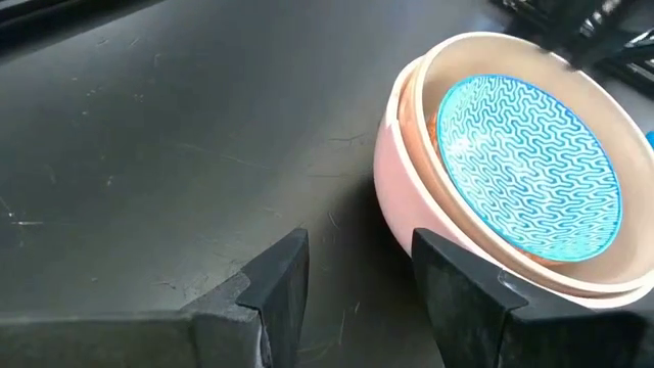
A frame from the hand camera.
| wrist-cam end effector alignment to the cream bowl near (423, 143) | Right 1.4 inches, then up 0.8 inches. |
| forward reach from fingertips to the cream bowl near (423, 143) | 2.5 inches. |
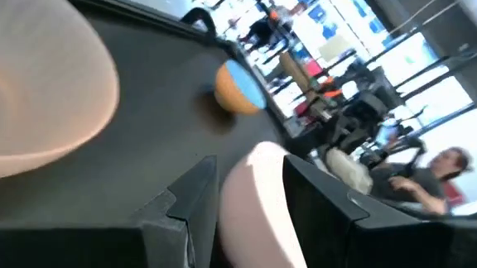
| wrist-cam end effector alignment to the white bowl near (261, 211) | Right 0.7 inches, then down 3.6 inches. |
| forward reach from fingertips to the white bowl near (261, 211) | 3.4 inches. |
